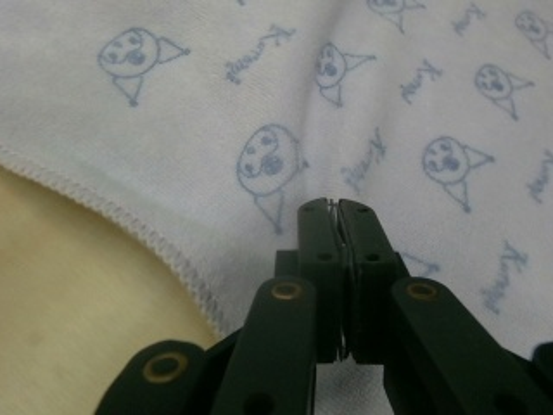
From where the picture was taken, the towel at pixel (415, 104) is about 16.7 centimetres away.
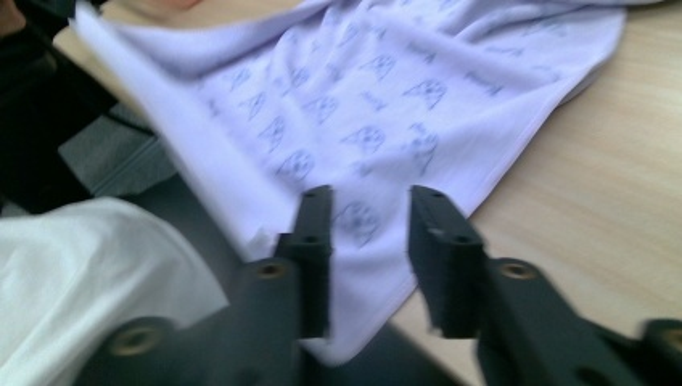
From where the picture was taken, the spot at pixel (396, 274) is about 18.5 centimetres away.
